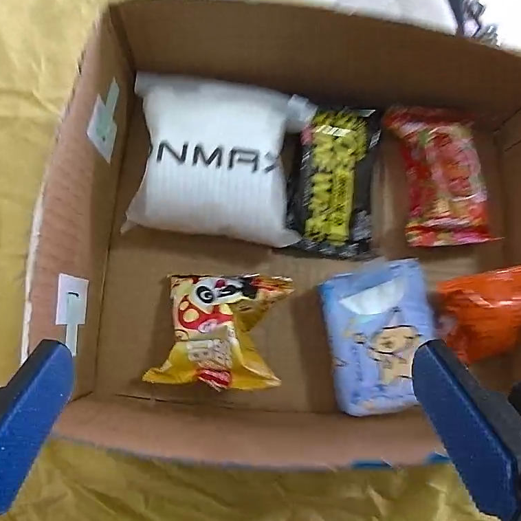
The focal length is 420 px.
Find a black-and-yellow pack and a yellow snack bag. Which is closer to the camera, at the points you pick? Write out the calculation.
Black-and-yellow pack: pixel (335, 180), depth ≈ 29.5 cm
Yellow snack bag: pixel (218, 331), depth ≈ 23.2 cm
Compare the depths: 23.2 < 29.5
Answer: yellow snack bag
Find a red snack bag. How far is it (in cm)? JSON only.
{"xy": [441, 180], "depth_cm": 27.6}
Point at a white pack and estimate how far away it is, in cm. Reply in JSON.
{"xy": [211, 166], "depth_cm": 25.0}
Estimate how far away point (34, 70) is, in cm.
33.4
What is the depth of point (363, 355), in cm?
25.5
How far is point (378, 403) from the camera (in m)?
0.242
